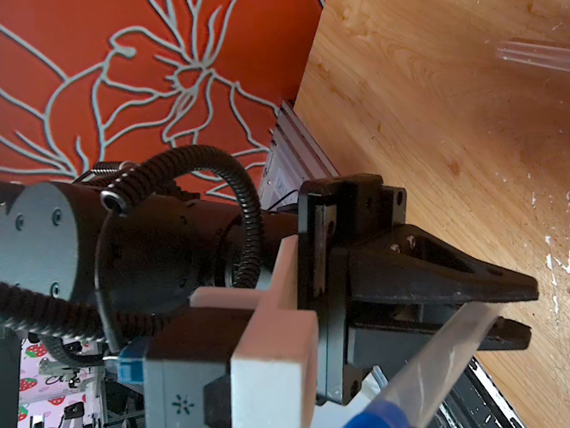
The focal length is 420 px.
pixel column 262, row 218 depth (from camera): 7 inches.
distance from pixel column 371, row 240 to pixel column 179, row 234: 3 inches.
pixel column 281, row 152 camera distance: 28 inches.
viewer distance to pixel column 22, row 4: 22 inches.
